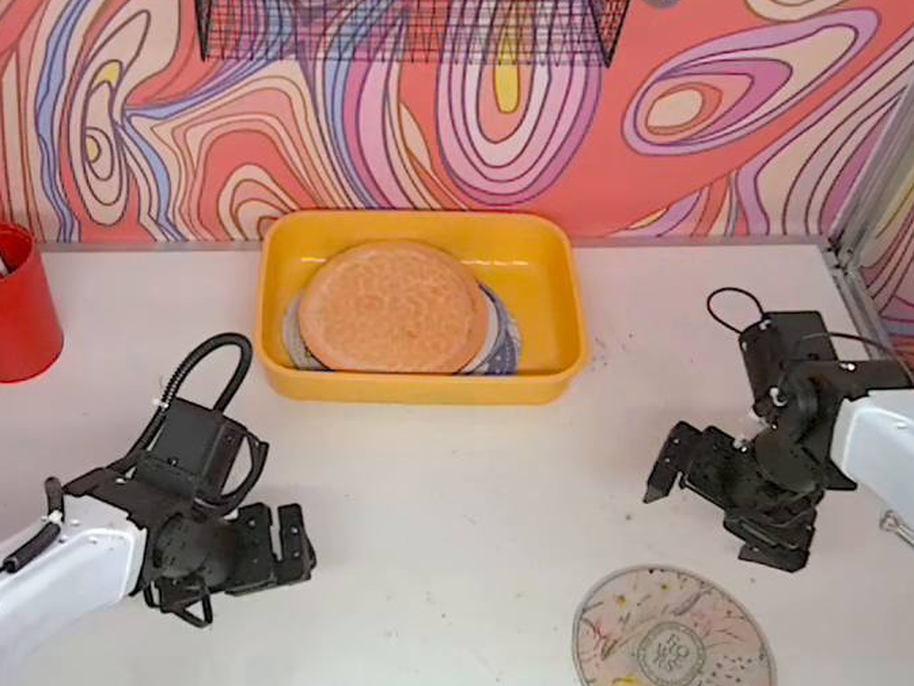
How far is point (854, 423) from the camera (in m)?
0.63
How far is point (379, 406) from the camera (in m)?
1.09
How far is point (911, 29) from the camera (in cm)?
105.1
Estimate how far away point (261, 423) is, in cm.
110.3
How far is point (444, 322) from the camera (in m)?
1.11
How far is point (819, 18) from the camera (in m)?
1.04
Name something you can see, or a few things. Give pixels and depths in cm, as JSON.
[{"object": "beige wave pattern coaster", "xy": [668, 658], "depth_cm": 89.8}]
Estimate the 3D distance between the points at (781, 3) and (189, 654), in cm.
87.9
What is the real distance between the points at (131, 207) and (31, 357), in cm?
22.9
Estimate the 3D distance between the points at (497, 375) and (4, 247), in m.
0.55
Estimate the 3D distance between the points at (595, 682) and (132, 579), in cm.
46.4
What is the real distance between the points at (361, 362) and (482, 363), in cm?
13.5
